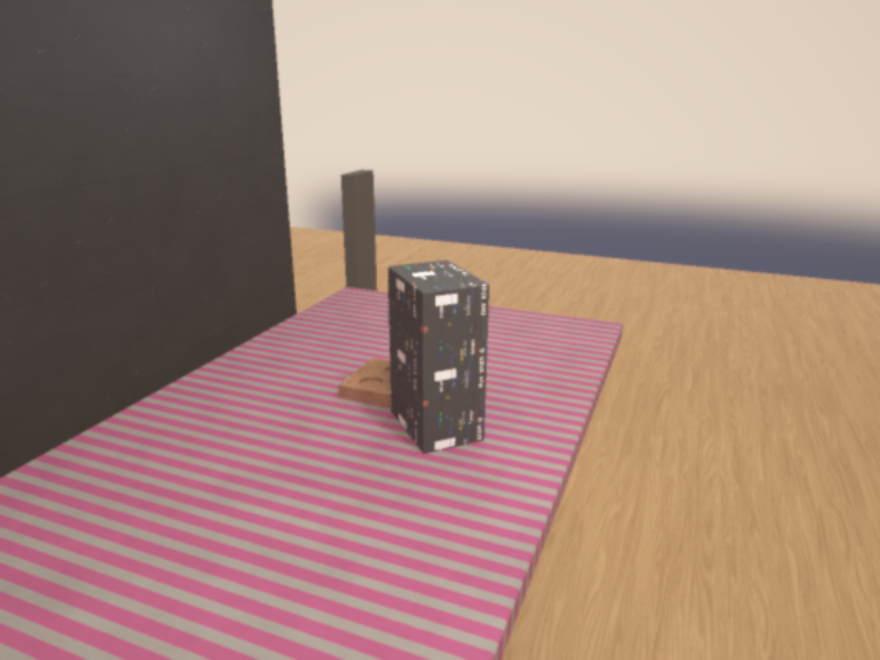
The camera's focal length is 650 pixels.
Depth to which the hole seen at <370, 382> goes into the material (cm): 0.4
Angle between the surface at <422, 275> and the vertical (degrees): 90
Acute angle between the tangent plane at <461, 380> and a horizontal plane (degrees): 90
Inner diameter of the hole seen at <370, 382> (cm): 3.1
